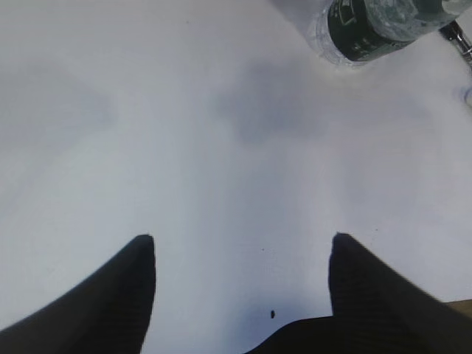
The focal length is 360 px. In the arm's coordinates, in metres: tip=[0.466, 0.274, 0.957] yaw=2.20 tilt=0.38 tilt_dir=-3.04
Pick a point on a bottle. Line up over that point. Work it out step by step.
Bottle: pixel (355, 32)
Where the gripper would land: (195, 194)
Offset right in the picture ≈ 0.107 m
Offset up in the picture ≈ 0.122 m
Picture right, in the arm's axes = (cos(yaw), sin(yaw)) = (cos(2.20), sin(2.20)) = (-0.589, 0.808)
Picture up, in the arm's axes = (-sin(yaw), cos(yaw)) = (-0.808, -0.589)
Move = offset right · picture right + offset up · picture up = 0.107 · (-0.589, 0.808) + 0.122 · (-0.808, -0.589) = (-0.162, 0.015) m
Goal = tip + move = (0.466, 0.274) + (-0.162, 0.015) = (0.304, 0.289) m
Length of the move = √((-0.162)² + 0.015²) = 0.163 m
Lined up before moving (within 0.02 m)? 0.163 ≥ 0.02, so no
